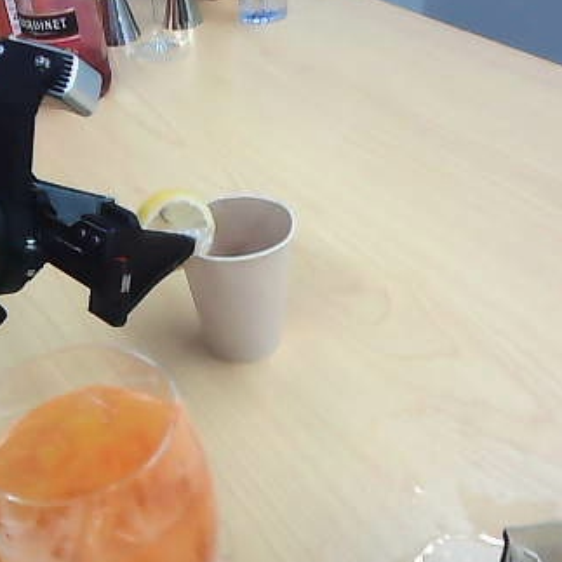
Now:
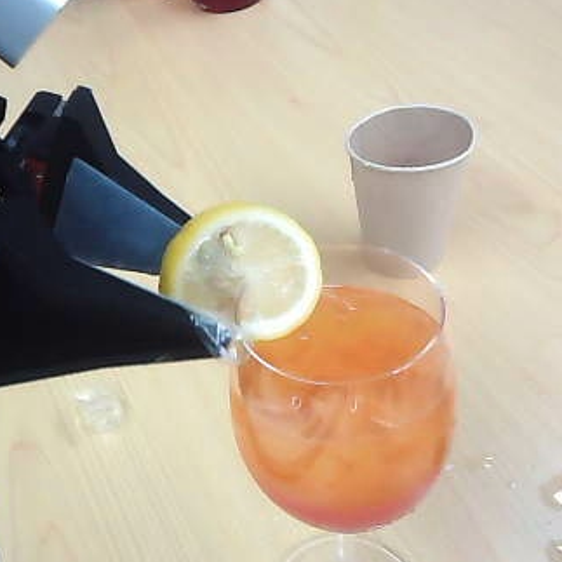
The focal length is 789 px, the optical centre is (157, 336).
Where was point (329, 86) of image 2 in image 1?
[172, 176]
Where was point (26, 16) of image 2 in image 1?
moved
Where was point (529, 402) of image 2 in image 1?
[367, 485]
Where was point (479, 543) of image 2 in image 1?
out of view
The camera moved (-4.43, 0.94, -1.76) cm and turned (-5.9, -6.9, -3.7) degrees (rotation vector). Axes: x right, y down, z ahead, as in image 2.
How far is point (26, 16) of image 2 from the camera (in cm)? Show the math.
Match in image 1: it moved, so can't triangulate
Depth ≈ 18.2 cm
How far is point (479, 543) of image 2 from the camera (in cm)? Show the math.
Match in image 1: out of view, so can't triangulate
Depth ≈ 39.5 cm
